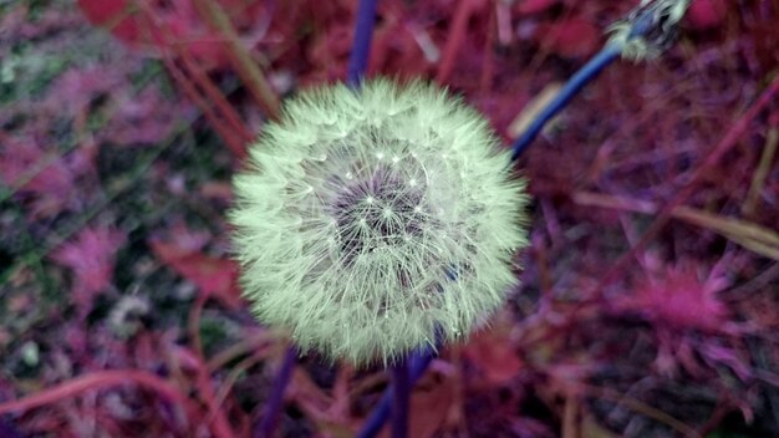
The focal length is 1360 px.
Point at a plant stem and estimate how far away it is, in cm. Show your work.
Position in the image: (565, 96)
Edge pixels: (512, 159), (615, 45)
Apparent size = √((615 − 512)² + (159 − 45)²) = 154 px
Physical size ≈ 2.6 cm
Distance = focal length × physical size ÷ apparent size = 1360 × 2.6 ÷ 154 = 23.0 cm
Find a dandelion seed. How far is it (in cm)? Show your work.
Position in the image: (377, 222)
Edge pixels: (240, 261), (522, 179)
Apparent size = √((522 − 240)² + (261 − 179)²) = 294 px
Physical size ≈ 4.7 cm
Distance = focal length × physical size ÷ apparent size = 1360 × 4.7 ÷ 294 = 21.7 cm
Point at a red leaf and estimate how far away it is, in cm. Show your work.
Position in the image: (202, 270)
Edge pixels: (152, 240), (239, 294)
Apparent size = √((239 − 152)² + (294 − 240)²) = 102 px
Physical size ≈ 2.1 cm
Distance = focal length × physical size ÷ apparent size = 1360 × 2.1 ÷ 102 = 28.0 cm
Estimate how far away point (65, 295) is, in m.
0.302
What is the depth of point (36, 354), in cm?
29.9
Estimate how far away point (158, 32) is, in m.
0.285
